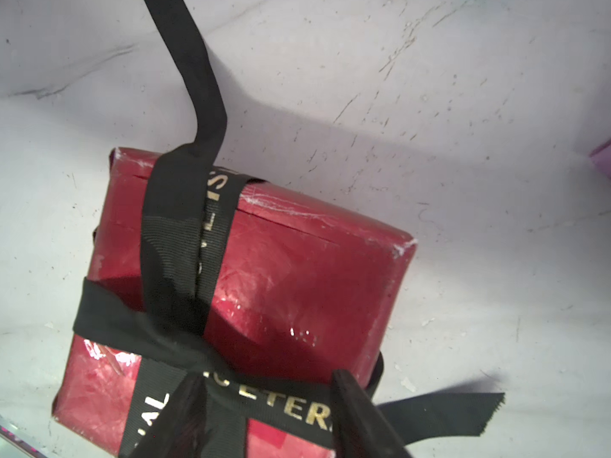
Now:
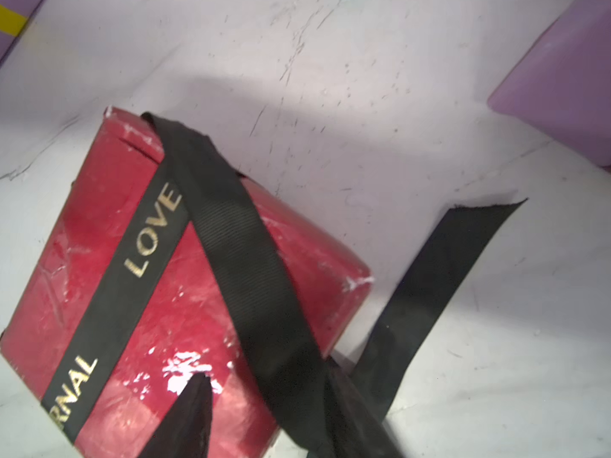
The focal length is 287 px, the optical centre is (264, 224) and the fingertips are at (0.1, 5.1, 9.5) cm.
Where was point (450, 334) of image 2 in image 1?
[486, 356]
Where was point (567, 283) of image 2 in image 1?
[602, 336]
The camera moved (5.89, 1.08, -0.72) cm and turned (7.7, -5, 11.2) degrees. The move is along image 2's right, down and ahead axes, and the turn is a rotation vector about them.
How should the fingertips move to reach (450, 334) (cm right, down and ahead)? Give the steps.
Same point in image 1: (486, 356)
Lens distortion: small
Without the rotation = (486, 356) rotated by (-7.7, 5, -11.2) degrees = (576, 362)
Disparity in x = 576 - 450 = 126 px
Pixels from centre = 576 - 264 = 312 px
Depth = (focal length × move right - pixels from centre × move ahead) / disparity = (287 × 5.89 - 312 × (-0.72)) / 126 = (1690.43 - (-224.64)) / 126 = 1915.07 / 126 = 15.2 cm
Right of the camera ≈ 9.9 cm
Down from the camera ≈ 5.5 cm
From the fingertips = (right, down, depth) - fingertips = (9.9, 5.5, 15.2) - (0.1, 5.1, 9.5) = (9.8, 0.4, 5.7) cm
Would the fingertips close on that exact spot? no
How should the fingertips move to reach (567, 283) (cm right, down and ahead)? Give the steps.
Same point in image 1: (602, 336)
Lens distortion: small
Without the rotation = (602, 336) rotated by (-7.7, 5, -11.2) degrees = (713, 315)
Disparity in x = 713 - 567 = 146 px
Pixels from centre = 713 - 264 = 449 px
Depth = (focal length × move right - pixels from centre × move ahead) / disparity = (287 × 5.89 - 449 × (-0.72)) / 146 = (1690.43 - (-323.28)) / 146 = 2013.71 / 146 = 13.8 cm
Right of the camera ≈ 14.7 cm
Down from the camera ≈ 2.7 cm
From the fingertips = (right, down, depth) - fingertips = (14.7, 2.7, 13.8) - (0.1, 5.1, 9.5) = (14.6, -2.4, 4.3) cm
Would the fingertips close on that exact spot? no
